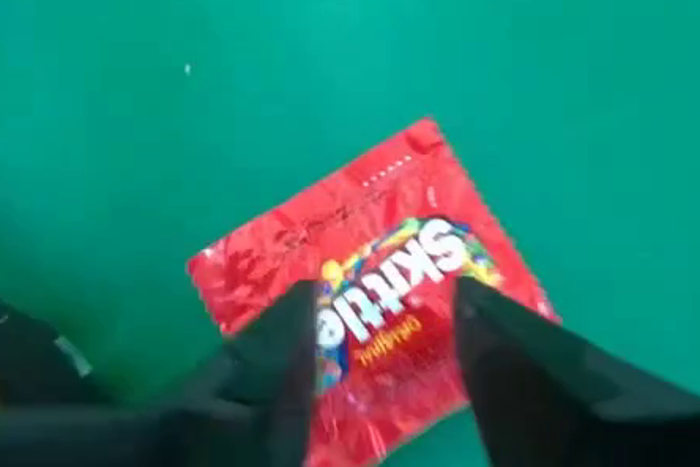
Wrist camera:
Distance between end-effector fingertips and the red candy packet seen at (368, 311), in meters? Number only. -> 0.003
